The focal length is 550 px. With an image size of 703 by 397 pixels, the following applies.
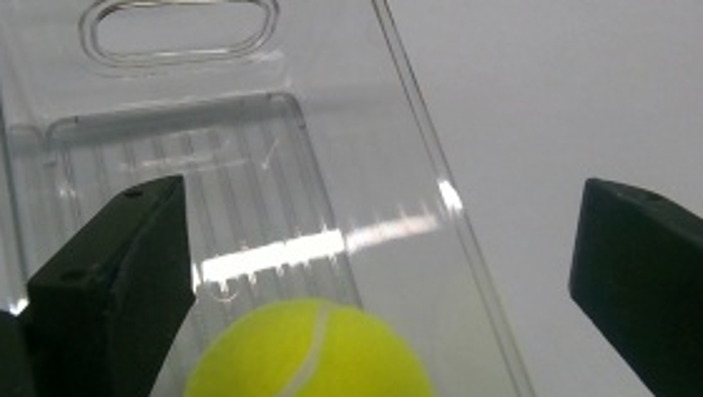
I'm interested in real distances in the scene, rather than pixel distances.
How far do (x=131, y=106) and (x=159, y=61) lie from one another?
2.2cm

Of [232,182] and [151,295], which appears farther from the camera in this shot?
[232,182]

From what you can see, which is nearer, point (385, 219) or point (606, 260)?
point (606, 260)

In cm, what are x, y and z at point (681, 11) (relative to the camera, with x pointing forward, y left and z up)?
(31.9, -18.8, 10.7)

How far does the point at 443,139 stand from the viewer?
238 millimetres

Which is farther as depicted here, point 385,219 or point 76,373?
point 385,219

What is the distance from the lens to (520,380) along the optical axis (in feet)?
0.688

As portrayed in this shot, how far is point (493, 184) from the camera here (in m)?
0.237

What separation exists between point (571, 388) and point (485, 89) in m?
0.133

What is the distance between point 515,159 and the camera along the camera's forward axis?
0.806ft

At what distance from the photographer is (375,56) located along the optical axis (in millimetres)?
243

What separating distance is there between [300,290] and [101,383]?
0.132 metres

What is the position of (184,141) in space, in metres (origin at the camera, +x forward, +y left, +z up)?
(0.202, 0.063, 0.021)

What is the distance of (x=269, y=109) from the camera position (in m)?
0.218

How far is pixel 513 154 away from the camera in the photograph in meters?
0.246

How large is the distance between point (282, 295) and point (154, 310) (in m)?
0.116

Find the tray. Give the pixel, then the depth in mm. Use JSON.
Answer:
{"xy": [174, 79], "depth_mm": 203}

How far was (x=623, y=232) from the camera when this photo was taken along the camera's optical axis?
9.1cm
